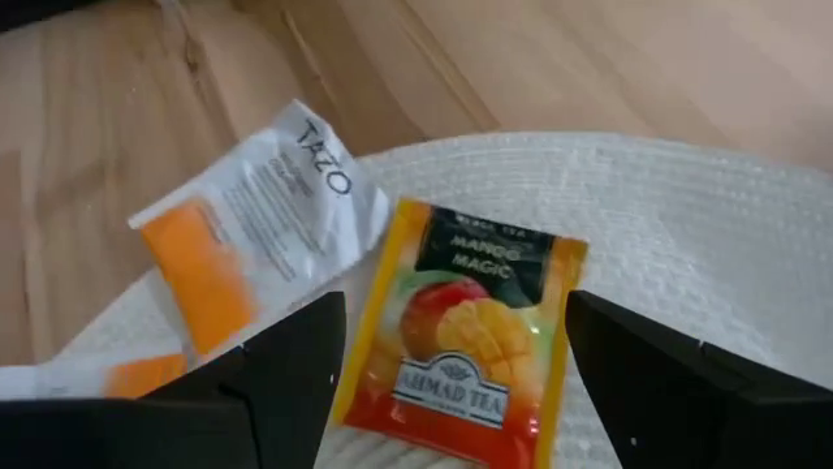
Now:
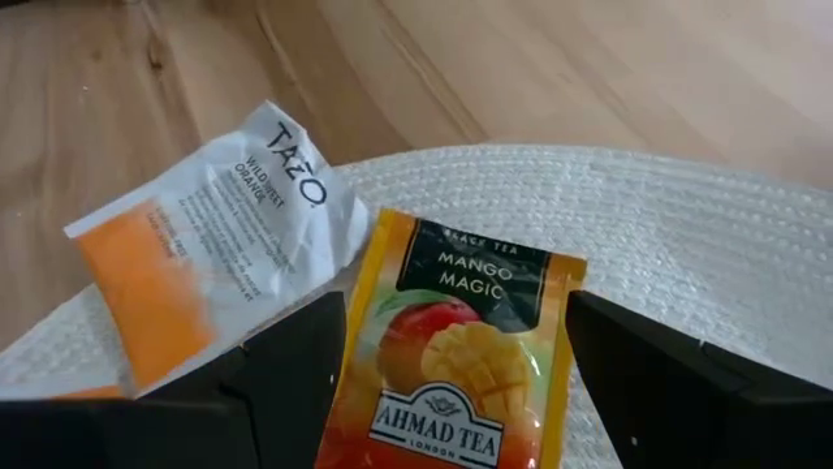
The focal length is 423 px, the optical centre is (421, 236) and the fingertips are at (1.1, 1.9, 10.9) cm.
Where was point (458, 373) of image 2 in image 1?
[469, 344]
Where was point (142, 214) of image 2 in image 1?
[192, 206]
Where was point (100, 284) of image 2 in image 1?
[162, 268]
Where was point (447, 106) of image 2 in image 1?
[460, 95]
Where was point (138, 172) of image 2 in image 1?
[185, 166]
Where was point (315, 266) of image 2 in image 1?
[343, 250]
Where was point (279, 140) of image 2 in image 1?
[307, 136]
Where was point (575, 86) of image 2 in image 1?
[585, 72]
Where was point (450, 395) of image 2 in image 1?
[462, 362]
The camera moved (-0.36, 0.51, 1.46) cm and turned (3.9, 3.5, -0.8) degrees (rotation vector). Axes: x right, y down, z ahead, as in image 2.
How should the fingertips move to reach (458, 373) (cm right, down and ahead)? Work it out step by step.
Match in image 1: (469, 344)
Lens distortion: small
Without the rotation = (469, 344) rotated by (-3.9, -3.5, 0.8) degrees = (442, 375)
Parallax in x = 442 - 458 = -16 px
Pixels from centre = 442 - 421 = 21 px
Depth = (focal length * move right - pixels from centre * move ahead) / parallax = (423 * (-0.36) - 21 * 1.46) / (-16) = (-152.28 - 30.66) / (-16) = -182.94 / (-16) = 11.4 cm
Right of the camera = (x - centre x) * depth / focal length = (458 - 421) * 11.4 / 423 = 1.0 cm
Down from the camera = (y - centre y) * depth / focal length = (373 - 236) * 11.4 / 423 = 3.7 cm
Offset = (right, down, depth) - fingertips = (1.0, 3.7, 11.4) - (1.1, 1.9, 10.9) = (-0.1, 1.8, 0.5) cm
Would the fingertips close on that exact spot? no
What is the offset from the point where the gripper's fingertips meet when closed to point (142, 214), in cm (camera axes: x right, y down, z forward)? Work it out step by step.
Match in image 1: (192, 206)
Lens distortion: small
Without the rotation = (192, 206) rotated by (-3.9, -3.5, 0.8) degrees = (158, 231)
Parallax in y = 231 - 214 = 17 px
Pixels from centre = 231 - 236 = -5 px
Depth = (focal length * move down - pixels from centre * move ahead) / parallax = (423 * 0.51 - (-5) * 1.46) / 17 = (215.73 - (-7.3)) / 17 = 223.03 / 17 = 13.1 cm
Right of the camera ~ -8.8 cm
Down from the camera ~ -0.7 cm
Offset = (right, down, depth) - fingertips = (-8.8, -0.7, 13.1) - (1.1, 1.9, 10.9) = (-9.9, -2.6, 2.2) cm
Would the fingertips close on that exact spot? no
